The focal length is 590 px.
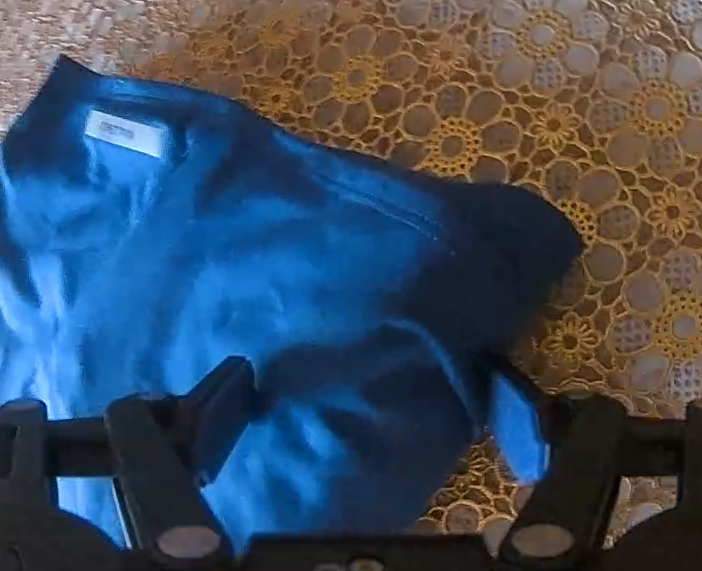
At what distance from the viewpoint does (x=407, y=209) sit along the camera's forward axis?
13.6 centimetres

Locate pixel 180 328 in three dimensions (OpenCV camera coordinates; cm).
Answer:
(-4.6, 1.2, 15.6)

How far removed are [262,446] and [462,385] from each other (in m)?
0.05

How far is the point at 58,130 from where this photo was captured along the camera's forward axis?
198 mm

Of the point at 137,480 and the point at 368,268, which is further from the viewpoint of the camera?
the point at 368,268

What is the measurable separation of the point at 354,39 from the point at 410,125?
0.138 feet

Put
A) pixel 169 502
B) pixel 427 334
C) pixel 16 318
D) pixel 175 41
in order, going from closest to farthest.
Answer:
pixel 169 502 < pixel 427 334 < pixel 16 318 < pixel 175 41

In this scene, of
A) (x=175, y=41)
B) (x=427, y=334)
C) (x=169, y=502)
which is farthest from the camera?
(x=175, y=41)

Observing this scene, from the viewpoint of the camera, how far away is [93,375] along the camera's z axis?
0.549ft

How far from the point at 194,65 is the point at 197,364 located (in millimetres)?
138

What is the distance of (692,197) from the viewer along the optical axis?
0.475 ft

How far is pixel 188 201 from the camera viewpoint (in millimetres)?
161

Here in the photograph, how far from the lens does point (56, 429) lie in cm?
8.2

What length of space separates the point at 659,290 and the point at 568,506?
0.335 ft

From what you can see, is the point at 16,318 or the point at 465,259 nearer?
the point at 465,259

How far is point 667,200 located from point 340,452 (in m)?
0.11

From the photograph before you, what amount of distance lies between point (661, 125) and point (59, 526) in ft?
0.56

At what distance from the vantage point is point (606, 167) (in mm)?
157

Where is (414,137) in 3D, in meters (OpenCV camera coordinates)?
(0.020, -0.047, 0.184)

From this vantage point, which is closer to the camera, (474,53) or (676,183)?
(676,183)

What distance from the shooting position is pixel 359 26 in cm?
19.9

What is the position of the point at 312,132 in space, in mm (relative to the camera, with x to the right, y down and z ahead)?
(-14, -52, 200)

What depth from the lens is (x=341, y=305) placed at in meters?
0.14
